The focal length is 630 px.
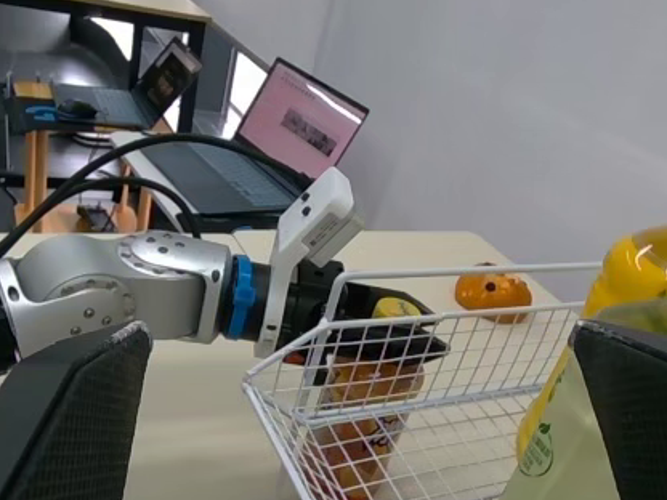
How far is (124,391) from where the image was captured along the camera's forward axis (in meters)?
0.087

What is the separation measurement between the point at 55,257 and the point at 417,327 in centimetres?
20.2

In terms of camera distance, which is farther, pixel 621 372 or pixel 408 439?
pixel 408 439

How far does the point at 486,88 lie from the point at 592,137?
231 mm

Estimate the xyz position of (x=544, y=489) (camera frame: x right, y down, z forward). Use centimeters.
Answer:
(6.4, 7.3, 18.7)

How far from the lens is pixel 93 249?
32.9 cm

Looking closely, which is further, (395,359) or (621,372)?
(395,359)

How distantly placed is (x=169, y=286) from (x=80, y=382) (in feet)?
0.882

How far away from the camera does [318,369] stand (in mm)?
288

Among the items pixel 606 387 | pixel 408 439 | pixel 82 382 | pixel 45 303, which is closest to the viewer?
pixel 82 382

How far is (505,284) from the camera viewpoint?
0.711m

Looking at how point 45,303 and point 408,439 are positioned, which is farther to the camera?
point 408,439

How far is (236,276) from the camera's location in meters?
0.357

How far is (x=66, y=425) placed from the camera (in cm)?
6.7

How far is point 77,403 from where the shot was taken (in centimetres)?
7.1

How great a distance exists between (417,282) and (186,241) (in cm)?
42.7

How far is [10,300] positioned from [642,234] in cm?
29.1

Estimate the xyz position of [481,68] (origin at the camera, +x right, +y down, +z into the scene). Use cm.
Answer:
(25.0, -30.7, 108.2)

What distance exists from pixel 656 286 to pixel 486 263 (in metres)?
0.602

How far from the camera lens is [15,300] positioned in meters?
0.302

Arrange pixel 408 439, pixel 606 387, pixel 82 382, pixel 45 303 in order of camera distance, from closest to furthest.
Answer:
pixel 82 382, pixel 606 387, pixel 45 303, pixel 408 439

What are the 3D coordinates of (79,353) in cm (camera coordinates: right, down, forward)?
(-3.2, 1.3, 7.8)

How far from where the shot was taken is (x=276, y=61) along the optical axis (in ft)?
4.447
